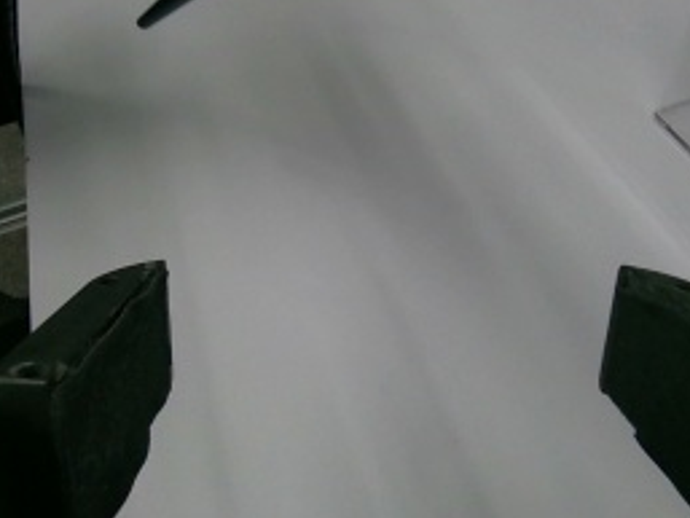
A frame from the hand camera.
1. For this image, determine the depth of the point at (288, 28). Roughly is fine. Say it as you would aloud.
three hundred seventy-six millimetres
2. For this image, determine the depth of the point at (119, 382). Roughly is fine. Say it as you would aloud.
seventy-five millimetres
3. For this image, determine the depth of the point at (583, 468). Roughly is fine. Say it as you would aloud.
two hundred millimetres
